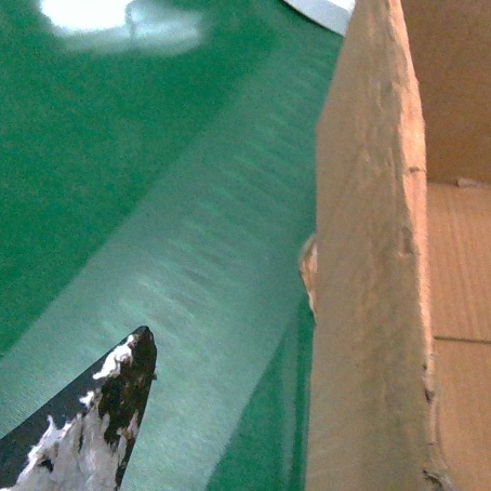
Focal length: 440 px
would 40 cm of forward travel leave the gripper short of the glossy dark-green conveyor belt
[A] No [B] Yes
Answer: A
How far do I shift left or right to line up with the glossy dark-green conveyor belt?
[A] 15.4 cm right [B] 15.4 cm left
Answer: B
